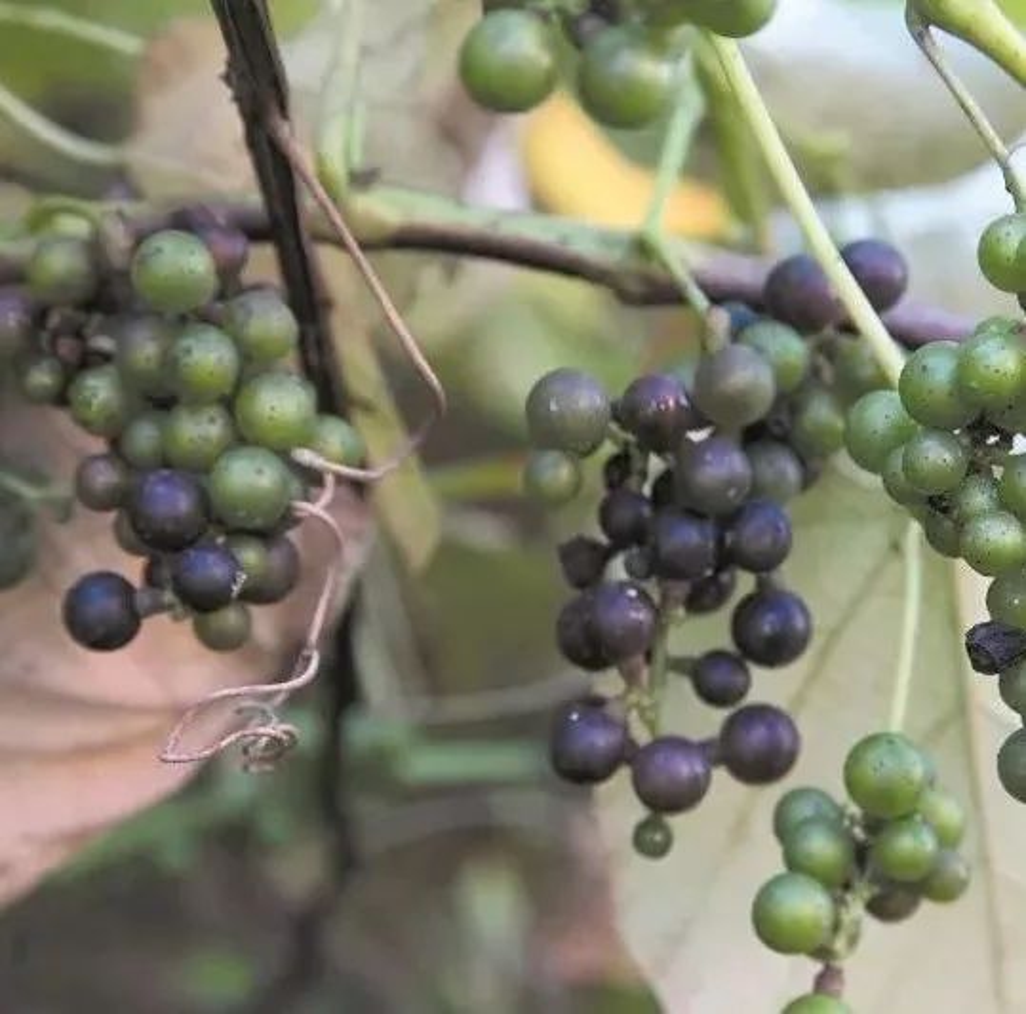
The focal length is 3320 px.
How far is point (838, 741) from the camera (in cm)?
45.0
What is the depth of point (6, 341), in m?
0.391
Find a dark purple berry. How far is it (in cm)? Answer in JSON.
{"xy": [587, 742], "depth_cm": 38.4}
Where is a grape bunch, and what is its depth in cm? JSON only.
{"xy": [695, 533], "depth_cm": 37.6}
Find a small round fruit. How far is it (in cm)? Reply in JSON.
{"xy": [509, 61], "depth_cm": 37.3}
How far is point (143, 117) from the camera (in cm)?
49.1
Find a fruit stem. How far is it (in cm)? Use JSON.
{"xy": [804, 204], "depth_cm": 36.8}
